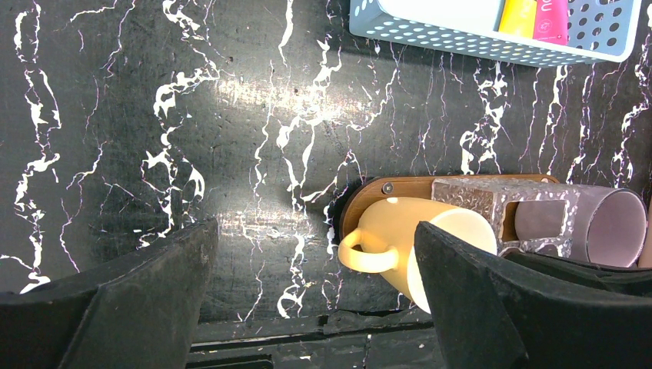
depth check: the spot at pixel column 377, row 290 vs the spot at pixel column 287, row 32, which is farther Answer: The spot at pixel column 377, row 290 is deeper.
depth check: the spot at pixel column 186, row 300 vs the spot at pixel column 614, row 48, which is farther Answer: The spot at pixel column 614, row 48 is deeper.
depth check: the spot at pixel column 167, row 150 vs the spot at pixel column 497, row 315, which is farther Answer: The spot at pixel column 167, row 150 is deeper.
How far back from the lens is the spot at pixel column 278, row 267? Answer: 33.2 centimeters from the camera.
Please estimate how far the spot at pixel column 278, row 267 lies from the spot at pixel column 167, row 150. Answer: I get 15.1 centimeters.
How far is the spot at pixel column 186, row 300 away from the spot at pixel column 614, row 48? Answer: About 45.6 centimeters apart.
